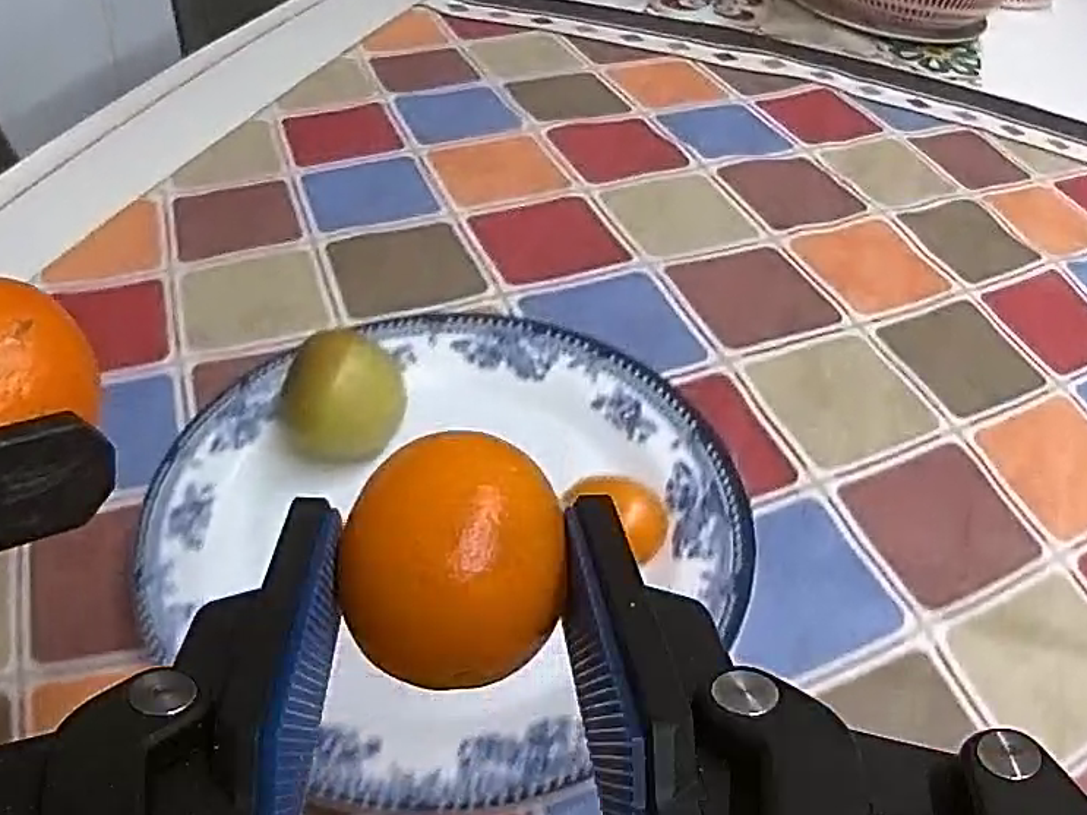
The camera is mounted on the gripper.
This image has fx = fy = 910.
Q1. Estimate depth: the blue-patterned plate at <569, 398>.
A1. approximately 35.7 centimetres

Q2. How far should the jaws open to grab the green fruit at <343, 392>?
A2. approximately 4.5 centimetres

